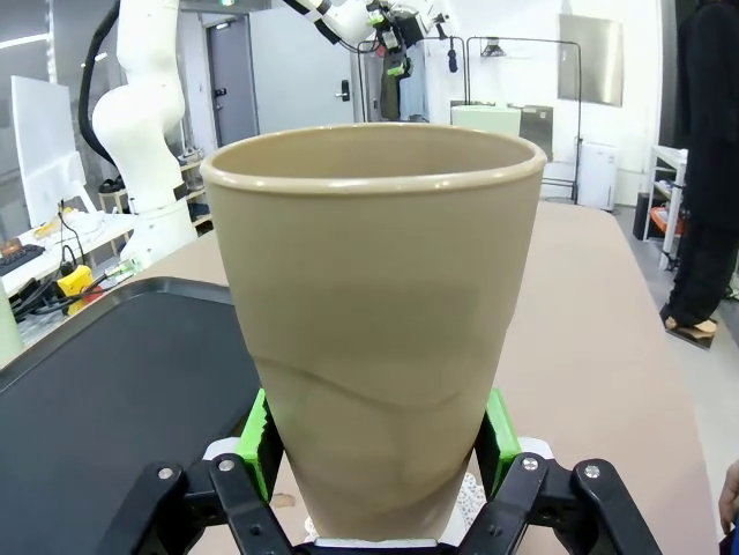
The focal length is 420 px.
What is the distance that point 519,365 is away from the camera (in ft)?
0.949

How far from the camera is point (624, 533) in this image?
68mm

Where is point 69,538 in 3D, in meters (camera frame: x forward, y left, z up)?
(0.154, 0.166, -0.136)

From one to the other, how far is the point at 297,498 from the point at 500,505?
15.0 cm

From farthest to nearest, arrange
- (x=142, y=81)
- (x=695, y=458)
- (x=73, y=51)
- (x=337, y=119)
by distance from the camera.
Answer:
(x=337, y=119), (x=73, y=51), (x=142, y=81), (x=695, y=458)

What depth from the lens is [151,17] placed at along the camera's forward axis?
51.4 cm

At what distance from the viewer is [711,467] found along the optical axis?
3.292 ft

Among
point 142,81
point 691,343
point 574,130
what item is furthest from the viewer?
point 574,130

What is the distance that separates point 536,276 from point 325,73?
391.2 centimetres

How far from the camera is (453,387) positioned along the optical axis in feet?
0.291

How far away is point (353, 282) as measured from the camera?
0.069 metres

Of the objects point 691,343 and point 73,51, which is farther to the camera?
point 73,51

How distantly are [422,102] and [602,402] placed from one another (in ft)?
12.320

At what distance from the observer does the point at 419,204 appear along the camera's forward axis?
62 mm

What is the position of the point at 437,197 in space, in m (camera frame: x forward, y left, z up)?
(0.062, -0.009, 0.014)

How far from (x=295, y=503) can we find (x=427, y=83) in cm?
386.2

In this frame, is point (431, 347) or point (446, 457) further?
point (446, 457)

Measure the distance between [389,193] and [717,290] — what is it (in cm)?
215.3

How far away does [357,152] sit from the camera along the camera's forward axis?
124mm

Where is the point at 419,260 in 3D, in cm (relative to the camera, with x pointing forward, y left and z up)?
(6.7, -0.7, 0.4)

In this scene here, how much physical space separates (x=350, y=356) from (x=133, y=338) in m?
0.338

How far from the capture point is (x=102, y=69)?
308.1cm

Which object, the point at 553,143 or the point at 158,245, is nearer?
the point at 158,245
